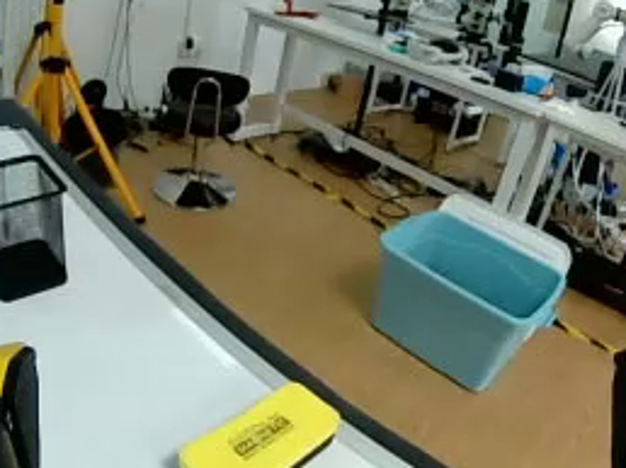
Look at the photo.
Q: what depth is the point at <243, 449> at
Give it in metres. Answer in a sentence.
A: The point at <243, 449> appears at a camera distance of 0.305 m.
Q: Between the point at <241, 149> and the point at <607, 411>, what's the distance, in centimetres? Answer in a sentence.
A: The actual distance between the point at <241, 149> and the point at <607, 411> is close to 213.0 cm.
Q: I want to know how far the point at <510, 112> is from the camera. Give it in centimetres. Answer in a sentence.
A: The estimated depth of the point at <510, 112> from the camera is 163.7 cm.
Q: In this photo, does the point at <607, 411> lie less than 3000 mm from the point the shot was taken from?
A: yes
